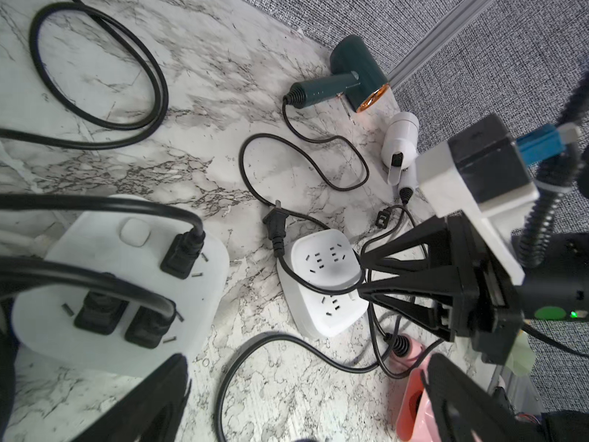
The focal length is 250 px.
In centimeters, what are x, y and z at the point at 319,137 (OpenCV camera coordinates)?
(4.0, -12.0, 38.3)

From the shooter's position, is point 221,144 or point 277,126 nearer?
point 221,144

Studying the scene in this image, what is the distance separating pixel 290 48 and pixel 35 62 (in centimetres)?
34.4

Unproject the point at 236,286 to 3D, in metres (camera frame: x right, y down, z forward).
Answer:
(-0.050, 0.055, 0.220)

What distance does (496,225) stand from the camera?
13.4 cm

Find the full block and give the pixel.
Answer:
(113,268)

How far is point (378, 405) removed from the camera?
268mm

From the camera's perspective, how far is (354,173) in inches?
16.12

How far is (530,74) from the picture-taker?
1.727 ft

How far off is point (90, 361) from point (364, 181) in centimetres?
37.8

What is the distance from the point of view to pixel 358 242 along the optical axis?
35.0 centimetres

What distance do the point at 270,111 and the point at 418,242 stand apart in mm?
245

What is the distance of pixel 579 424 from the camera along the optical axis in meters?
0.300

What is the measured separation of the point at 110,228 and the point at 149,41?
201 millimetres

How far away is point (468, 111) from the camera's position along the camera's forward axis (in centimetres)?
61.4

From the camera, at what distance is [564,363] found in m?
0.529

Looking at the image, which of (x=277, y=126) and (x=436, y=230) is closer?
(x=436, y=230)
